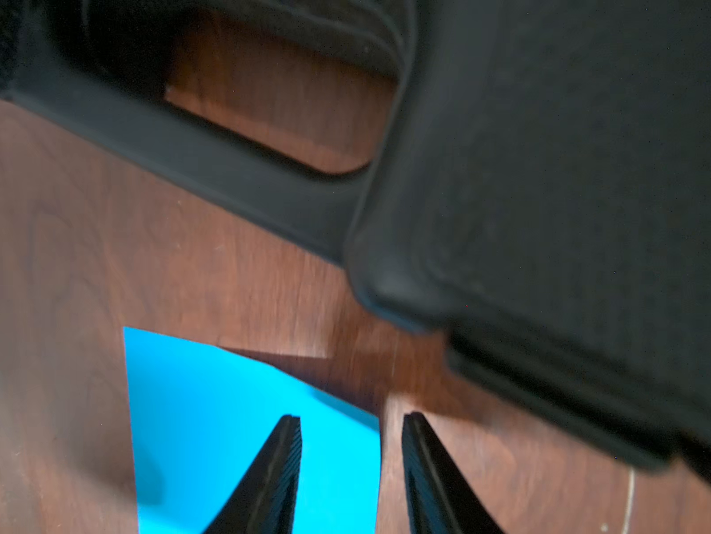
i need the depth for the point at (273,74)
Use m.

0.094m

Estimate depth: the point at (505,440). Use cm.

10.0cm

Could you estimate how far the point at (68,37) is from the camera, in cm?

6.8cm

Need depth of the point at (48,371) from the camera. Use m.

0.151m

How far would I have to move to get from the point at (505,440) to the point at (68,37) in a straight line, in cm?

15.9cm

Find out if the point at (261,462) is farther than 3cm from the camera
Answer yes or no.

yes

